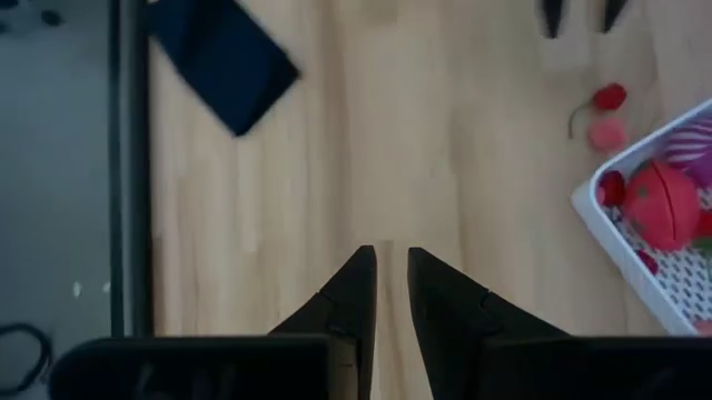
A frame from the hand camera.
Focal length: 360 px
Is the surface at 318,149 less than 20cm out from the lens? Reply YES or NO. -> NO
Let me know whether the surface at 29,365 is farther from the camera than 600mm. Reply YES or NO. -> YES
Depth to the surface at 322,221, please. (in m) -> 0.41m
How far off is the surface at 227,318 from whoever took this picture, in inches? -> 17in
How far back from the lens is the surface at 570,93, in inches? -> 14in
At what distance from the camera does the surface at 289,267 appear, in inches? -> 16in
